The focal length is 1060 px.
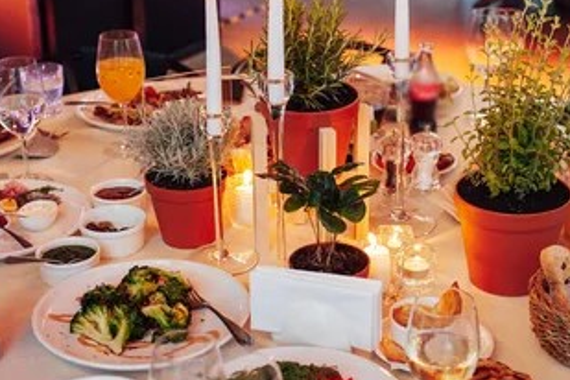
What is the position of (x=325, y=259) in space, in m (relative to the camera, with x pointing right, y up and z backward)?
(0.06, -0.10, -1.60)

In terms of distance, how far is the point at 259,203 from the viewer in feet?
5.67

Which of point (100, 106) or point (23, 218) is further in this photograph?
point (100, 106)

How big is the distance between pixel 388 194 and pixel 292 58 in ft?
1.03

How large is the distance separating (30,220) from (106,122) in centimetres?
54

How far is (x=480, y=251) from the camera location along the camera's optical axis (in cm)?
163

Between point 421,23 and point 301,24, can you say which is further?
point 421,23

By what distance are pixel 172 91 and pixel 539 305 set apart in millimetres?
1333

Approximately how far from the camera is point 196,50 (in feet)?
17.9

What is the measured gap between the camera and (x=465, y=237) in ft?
5.42

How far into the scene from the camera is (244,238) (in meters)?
1.86

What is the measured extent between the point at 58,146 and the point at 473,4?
4653 millimetres

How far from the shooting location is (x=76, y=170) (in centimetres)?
217

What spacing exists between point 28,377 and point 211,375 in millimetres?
450

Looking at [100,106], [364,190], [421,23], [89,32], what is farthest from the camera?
[421,23]

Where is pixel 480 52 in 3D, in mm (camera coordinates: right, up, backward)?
(368, 259, -1990)

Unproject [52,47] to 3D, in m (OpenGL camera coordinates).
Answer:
(-0.95, 0.59, -4.39)

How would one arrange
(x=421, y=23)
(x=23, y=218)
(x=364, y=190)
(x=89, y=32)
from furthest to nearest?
(x=421, y=23) → (x=89, y=32) → (x=23, y=218) → (x=364, y=190)

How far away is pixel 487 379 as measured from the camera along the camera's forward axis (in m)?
1.34

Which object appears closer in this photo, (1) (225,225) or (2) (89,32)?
(1) (225,225)

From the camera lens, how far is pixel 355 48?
2.01 metres

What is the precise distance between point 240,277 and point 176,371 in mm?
589

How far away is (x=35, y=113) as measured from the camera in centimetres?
202
